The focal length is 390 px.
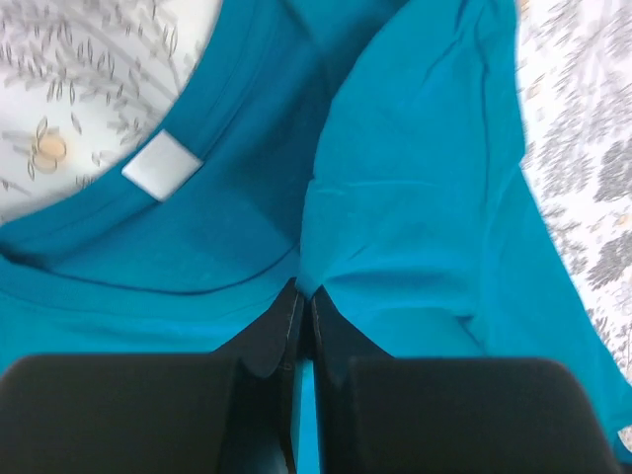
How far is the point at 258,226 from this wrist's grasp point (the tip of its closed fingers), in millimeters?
64

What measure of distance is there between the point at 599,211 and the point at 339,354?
1.003 feet

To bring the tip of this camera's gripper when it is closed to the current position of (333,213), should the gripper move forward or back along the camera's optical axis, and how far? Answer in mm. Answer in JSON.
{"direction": "forward", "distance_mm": 59}

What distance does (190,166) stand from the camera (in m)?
0.174

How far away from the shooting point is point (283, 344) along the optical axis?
0.083m

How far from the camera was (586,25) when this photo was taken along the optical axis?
206 millimetres

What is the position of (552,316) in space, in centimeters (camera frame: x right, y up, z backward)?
(20.8, -6.4, -32.6)

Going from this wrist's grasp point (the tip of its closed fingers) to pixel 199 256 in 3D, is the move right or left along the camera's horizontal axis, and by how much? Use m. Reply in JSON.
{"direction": "left", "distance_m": 0.055}

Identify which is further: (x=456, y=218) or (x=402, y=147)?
(x=456, y=218)

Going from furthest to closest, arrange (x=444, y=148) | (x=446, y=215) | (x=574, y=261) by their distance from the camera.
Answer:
(x=574, y=261) > (x=446, y=215) > (x=444, y=148)

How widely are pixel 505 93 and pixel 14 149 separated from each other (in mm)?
236

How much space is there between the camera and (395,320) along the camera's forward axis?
0.271 m

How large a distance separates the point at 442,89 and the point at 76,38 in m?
0.165

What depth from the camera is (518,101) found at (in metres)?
0.216

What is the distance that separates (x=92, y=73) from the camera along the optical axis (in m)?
0.148

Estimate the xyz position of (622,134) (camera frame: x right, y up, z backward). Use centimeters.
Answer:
(21.1, 7.1, -25.7)

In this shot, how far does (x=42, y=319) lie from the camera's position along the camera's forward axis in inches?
7.48

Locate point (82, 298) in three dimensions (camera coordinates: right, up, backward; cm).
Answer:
(-11.3, -2.9, -19.2)

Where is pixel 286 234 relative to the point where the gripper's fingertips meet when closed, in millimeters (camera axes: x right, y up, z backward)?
(-10, 21, -60)

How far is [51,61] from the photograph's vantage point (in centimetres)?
14.2

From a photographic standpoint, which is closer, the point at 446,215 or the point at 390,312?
the point at 446,215

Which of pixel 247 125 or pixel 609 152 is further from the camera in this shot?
pixel 609 152

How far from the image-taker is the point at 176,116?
0.534 ft

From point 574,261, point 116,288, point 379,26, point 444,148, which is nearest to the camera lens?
point 379,26

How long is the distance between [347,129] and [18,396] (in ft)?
0.594

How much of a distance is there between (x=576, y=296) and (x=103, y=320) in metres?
0.357

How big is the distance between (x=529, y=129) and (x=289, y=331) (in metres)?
0.213
